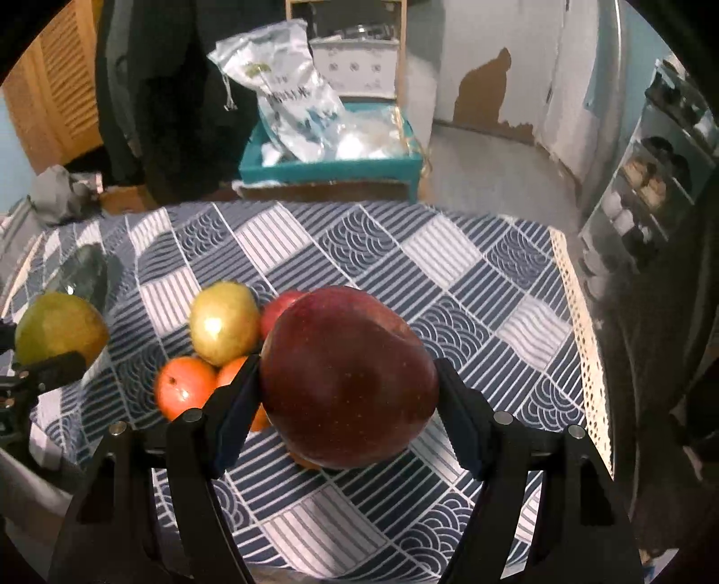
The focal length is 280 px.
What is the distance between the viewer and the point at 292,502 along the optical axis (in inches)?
6.86

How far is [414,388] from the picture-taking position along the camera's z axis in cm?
7.8

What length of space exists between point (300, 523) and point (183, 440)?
0.176 meters

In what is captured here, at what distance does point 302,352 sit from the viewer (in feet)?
0.272

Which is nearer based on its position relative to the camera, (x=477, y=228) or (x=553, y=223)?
(x=477, y=228)

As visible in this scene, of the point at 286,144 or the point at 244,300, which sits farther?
the point at 286,144

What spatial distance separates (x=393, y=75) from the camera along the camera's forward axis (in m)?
0.542

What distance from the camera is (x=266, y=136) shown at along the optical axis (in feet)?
1.893

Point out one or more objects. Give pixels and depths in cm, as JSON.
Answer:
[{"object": "dark red apple", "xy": [348, 382], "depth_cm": 7.6}]

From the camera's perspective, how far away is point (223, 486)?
177 mm

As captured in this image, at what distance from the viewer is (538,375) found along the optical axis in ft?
0.744

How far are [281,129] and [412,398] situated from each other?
0.574 m

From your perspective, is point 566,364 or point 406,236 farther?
point 406,236

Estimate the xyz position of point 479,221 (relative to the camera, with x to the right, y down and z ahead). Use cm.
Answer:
(17.2, -9.0, 32.6)

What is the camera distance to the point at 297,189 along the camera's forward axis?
502 mm

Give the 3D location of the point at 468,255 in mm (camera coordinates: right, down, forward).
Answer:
(148, -42, 315)

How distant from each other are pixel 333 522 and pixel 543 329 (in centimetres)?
28.3

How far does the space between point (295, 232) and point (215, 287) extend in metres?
0.129
